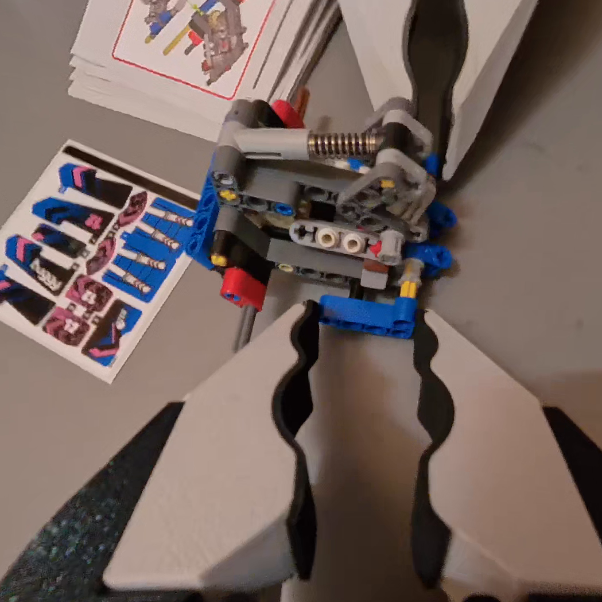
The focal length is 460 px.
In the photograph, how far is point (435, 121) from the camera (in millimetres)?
185

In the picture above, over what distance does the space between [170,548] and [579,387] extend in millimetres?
124

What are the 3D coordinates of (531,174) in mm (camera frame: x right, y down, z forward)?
(84, -45, 165)

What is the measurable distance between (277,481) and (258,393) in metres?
0.025

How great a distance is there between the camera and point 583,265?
14.6 centimetres

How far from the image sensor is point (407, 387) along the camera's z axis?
146mm

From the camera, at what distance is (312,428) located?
149 mm

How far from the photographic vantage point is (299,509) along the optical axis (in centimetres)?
7.0

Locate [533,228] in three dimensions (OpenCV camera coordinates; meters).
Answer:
(0.082, -0.025, 0.156)

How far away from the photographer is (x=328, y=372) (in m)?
0.155

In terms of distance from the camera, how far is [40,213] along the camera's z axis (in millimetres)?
216

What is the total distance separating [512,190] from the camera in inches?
6.47

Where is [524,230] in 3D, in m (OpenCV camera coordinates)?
(0.079, -0.024, 0.157)

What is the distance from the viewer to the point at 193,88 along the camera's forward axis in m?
0.216
